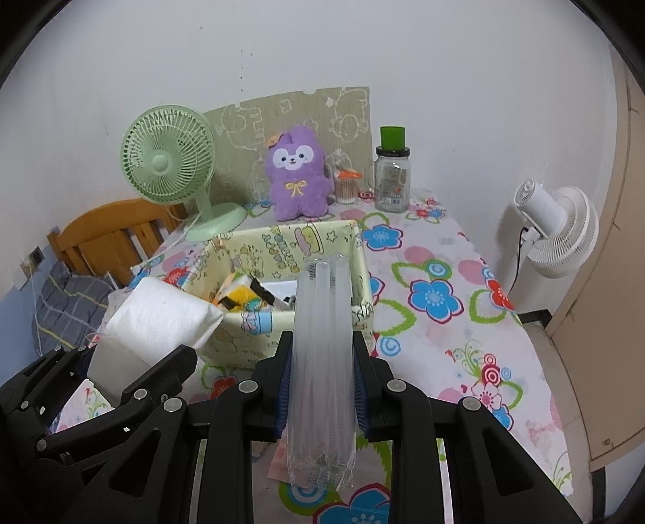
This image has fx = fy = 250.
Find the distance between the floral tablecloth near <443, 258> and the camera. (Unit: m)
0.380 metres
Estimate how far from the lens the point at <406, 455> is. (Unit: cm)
4.6 centimetres
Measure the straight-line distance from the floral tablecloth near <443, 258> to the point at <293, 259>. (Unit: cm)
24.6 centimetres
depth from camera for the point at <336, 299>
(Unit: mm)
106 millimetres
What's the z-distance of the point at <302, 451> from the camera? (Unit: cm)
7.7 centimetres
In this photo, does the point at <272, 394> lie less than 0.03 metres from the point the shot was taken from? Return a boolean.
False
